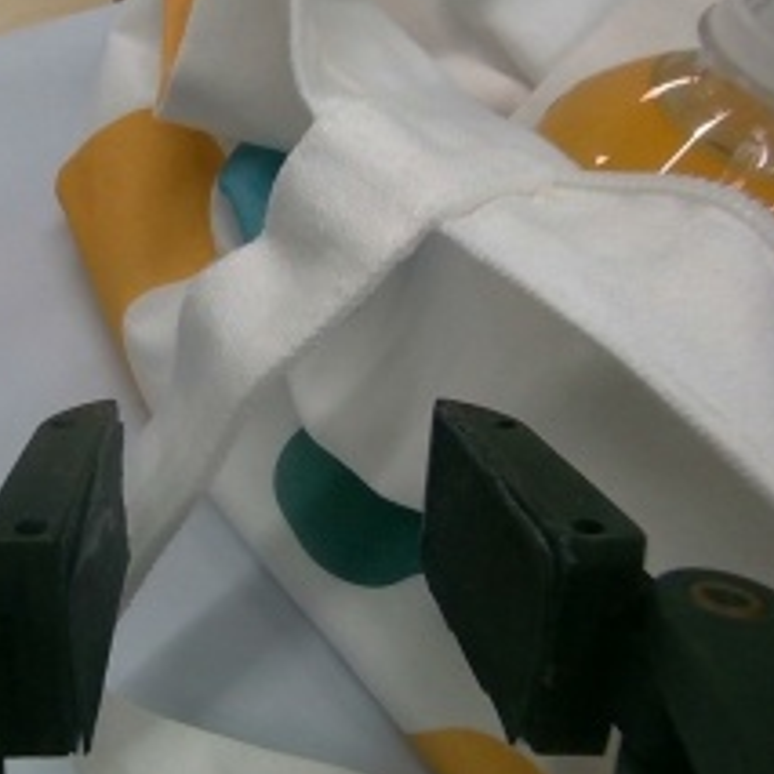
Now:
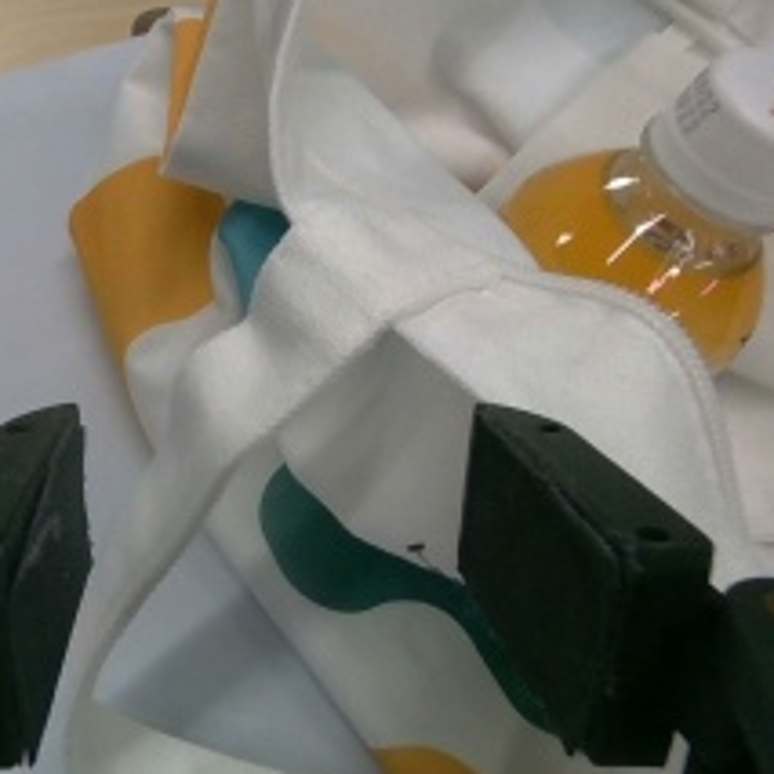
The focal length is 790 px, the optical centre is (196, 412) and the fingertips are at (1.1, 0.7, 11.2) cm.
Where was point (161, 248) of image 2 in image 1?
[158, 204]
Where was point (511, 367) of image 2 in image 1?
[582, 266]
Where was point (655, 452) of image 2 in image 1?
[760, 357]
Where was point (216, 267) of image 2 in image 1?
[217, 221]
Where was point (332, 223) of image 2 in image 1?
[361, 116]
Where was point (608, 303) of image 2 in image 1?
[686, 196]
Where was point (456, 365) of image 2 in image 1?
[516, 265]
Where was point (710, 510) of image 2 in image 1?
out of view
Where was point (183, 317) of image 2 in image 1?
[183, 278]
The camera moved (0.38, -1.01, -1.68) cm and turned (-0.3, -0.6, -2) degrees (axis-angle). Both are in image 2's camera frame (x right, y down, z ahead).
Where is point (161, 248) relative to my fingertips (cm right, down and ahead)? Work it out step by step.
In image 1: (158, 204)
Lens distortion: small
With the camera's turn undone = (158, 204) rotated by (0.3, 0.6, 2) degrees = (174, 199)
Parallax in y = 199 - 248 = -49 px
Pixels from centre = 199 - 412 = -213 px
Depth = (focal length · move down - pixels from centre · move ahead) / parallax = (790 · (-1.01) - (-213) · (-1.68)) / (-49) = (-797.9 - 357.84) / (-49) = -1155.74 / (-49) = 23.6 cm
Right of the camera = (x - centre x) · depth / focal length = (161 - 196) · 23.6 / 790 = -1.0 cm
Down from the camera = (y - centre y) · depth / focal length = (248 - 412) · 23.6 / 790 = -4.9 cm
Offset = (right, down, depth) - fingertips = (-1.0, -4.9, 23.6) - (1.1, 0.7, 11.2) = (-2.1, -5.6, 12.4) cm
Between the fingers? no
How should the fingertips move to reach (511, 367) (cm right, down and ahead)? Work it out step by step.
In image 1: (582, 266)
Lens distortion: small
With the camera's turn undone = (582, 266) rotated by (0.3, 0.6, 2) degrees = (598, 275)
Parallax in y = 275 - 367 = -92 px
Pixels from centre = 275 - 412 = -137 px
Depth = (focal length · move down - pixels from centre · move ahead) / parallax = (790 · (-1.01) - (-137) · (-1.68)) / (-92) = (-797.9 - 230.16) / (-92) = -1028.06 / (-92) = 11.2 cm
Right of the camera = (x - centre x) · depth / focal length = (511 - 196) · 11.2 / 790 = 4.5 cm
Down from the camera = (y - centre y) · depth / focal length = (367 - 412) · 11.2 / 790 = -0.6 cm
Offset = (right, down, depth) - fingertips = (4.5, -0.6, 11.2) - (1.1, 0.7, 11.2) = (3.4, -1.3, 0.0) cm
Between the fingers? maybe
